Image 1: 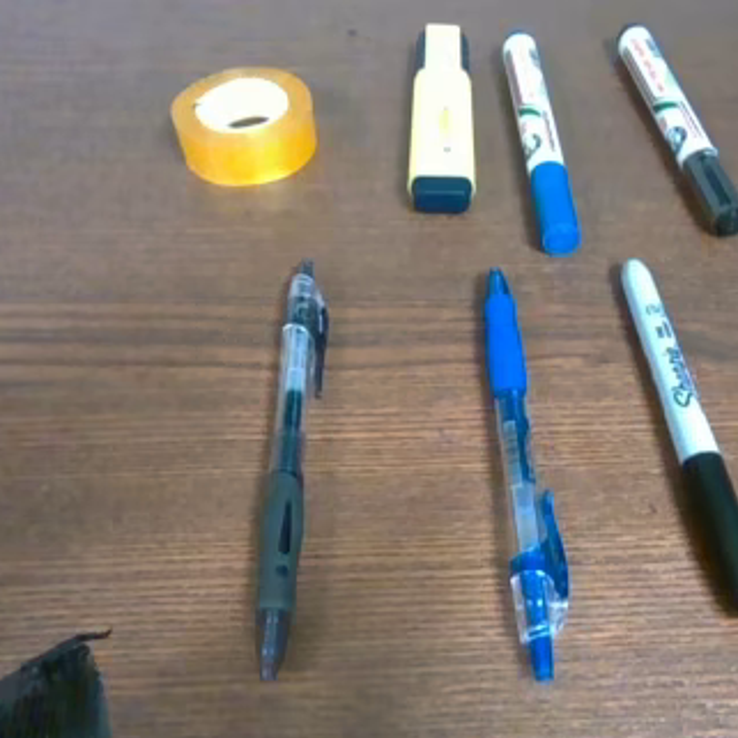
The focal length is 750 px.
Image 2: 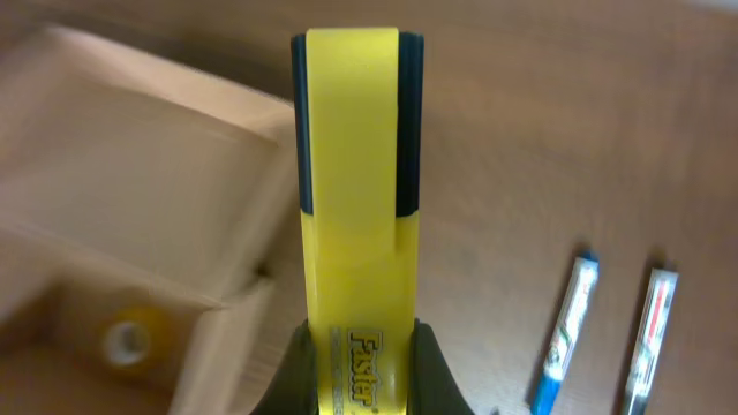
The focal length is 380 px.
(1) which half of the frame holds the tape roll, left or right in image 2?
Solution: left
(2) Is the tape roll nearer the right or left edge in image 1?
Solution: left
